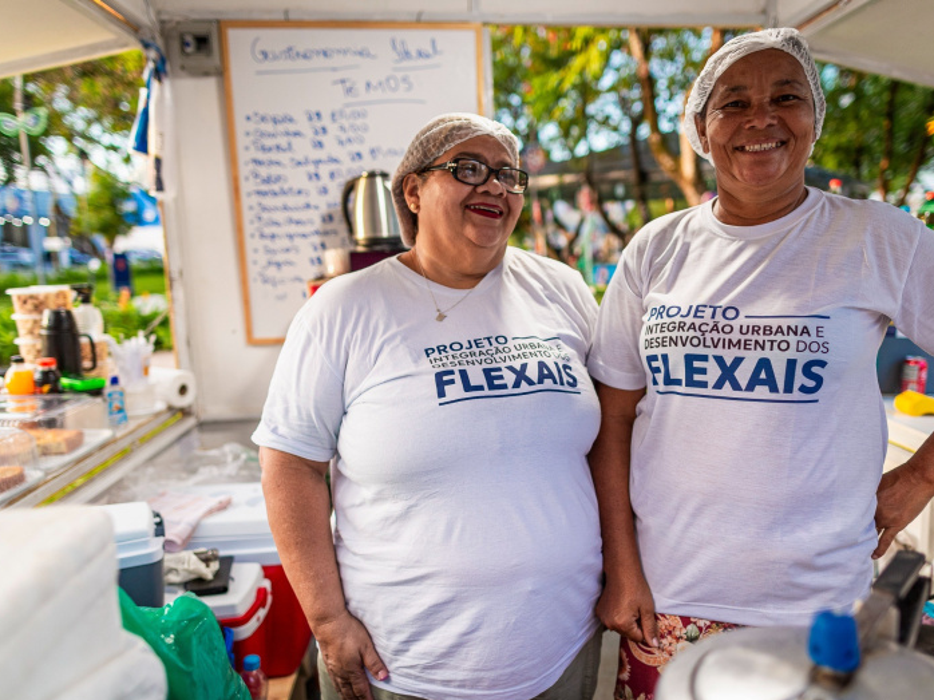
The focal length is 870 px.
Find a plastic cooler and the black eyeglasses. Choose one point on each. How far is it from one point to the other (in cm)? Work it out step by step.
Plastic cooler: pixel (260, 550), depth ≈ 153.5 cm
Black eyeglasses: pixel (483, 174), depth ≈ 117.1 cm
Difference in the image plane ≈ 71.4 cm
Depth difference = 153.5 - 117.1 = 36.4 cm
Straight-line distance = √(difference in the image plane² + depth difference²) = √(71.4² + 36.4²) = 80.1 cm
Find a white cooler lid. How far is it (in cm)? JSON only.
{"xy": [232, 515], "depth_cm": 154.0}
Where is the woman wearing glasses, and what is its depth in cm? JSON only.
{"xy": [440, 457], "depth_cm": 106.9}
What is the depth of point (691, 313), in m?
1.06
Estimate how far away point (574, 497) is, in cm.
112.4
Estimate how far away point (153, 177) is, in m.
1.97
